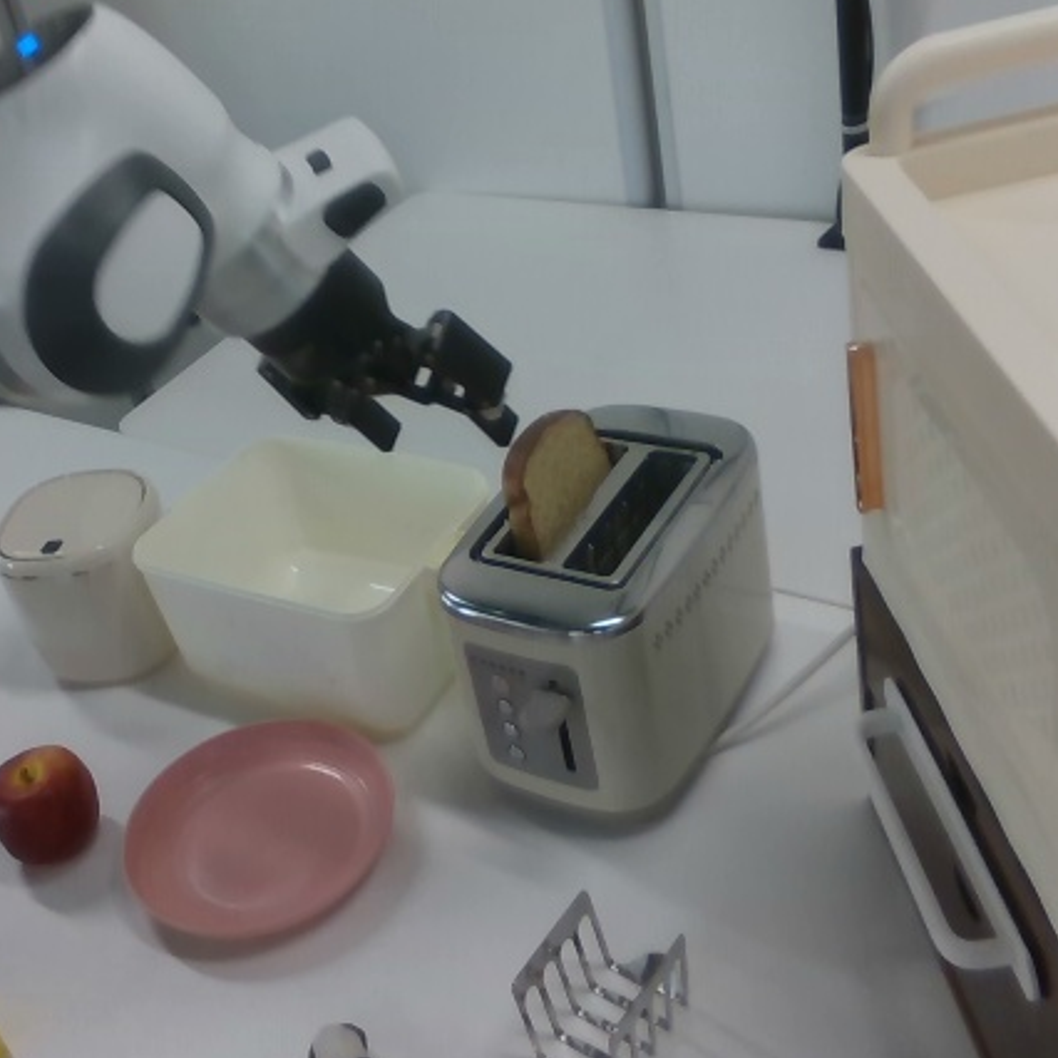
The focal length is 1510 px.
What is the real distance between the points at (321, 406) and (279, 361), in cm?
10.8
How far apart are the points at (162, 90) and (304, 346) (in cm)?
16.1
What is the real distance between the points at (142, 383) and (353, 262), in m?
0.162
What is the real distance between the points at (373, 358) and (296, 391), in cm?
8.3
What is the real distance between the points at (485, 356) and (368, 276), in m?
0.078
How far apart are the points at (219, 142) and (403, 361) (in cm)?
16.8
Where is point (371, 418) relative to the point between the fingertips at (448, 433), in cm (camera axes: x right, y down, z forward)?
-4.6, -1.0, 1.3
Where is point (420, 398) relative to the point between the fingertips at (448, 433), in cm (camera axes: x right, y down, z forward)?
-1.9, -1.7, -7.0
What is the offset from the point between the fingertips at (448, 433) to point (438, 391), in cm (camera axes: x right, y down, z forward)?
-0.9, -2.1, -7.2
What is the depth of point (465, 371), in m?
0.810
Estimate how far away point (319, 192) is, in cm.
74.8
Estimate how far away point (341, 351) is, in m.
0.801
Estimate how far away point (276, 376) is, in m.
0.886
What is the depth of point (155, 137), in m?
0.689
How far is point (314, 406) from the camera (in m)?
0.912
